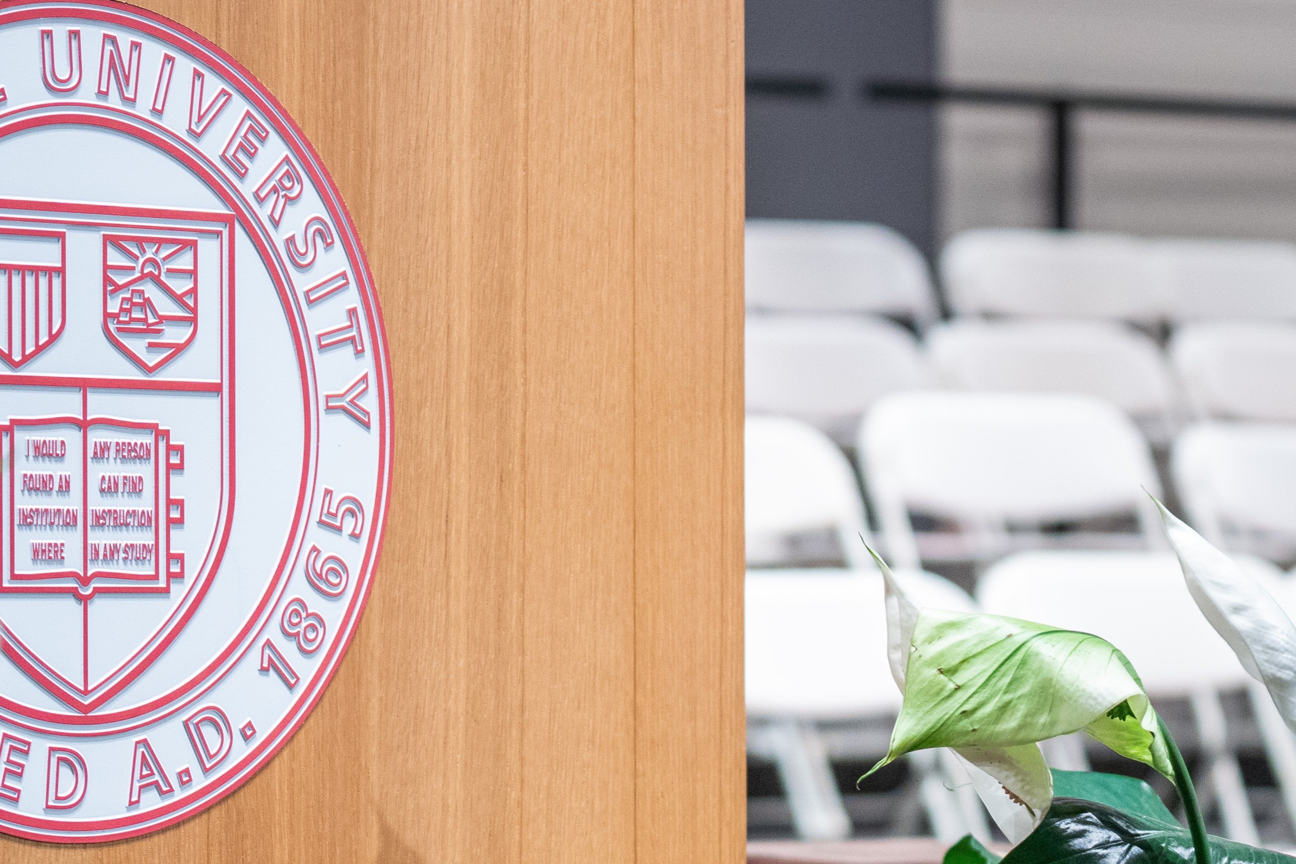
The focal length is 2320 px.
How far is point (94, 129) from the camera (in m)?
0.96
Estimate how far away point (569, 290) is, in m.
1.02
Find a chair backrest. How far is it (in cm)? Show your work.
Pixel: (1000, 459)
Edges: (860, 461), (1151, 457)
Apparent size = √((1151 - 860)² + (461 - 457)²) = 291 px
True size ≈ 48.7 cm
Distance from the camera = focal length · true size / apparent size = 2320 · 48.7 / 291 = 388.3 cm
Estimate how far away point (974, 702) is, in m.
0.78
